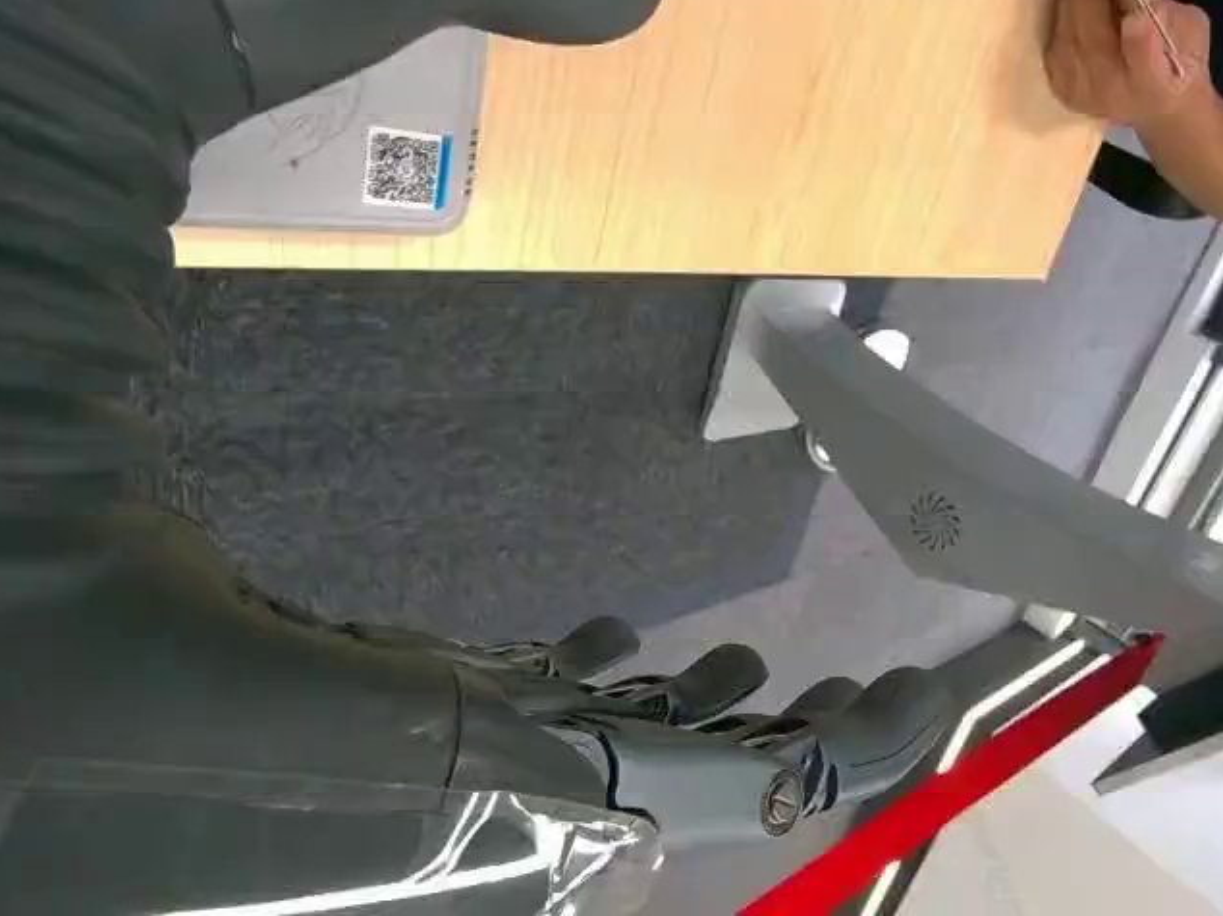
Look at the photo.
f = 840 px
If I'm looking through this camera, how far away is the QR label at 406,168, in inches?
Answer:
I'd say 9.6 inches.
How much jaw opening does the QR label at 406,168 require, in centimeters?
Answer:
About 2.2 centimeters.
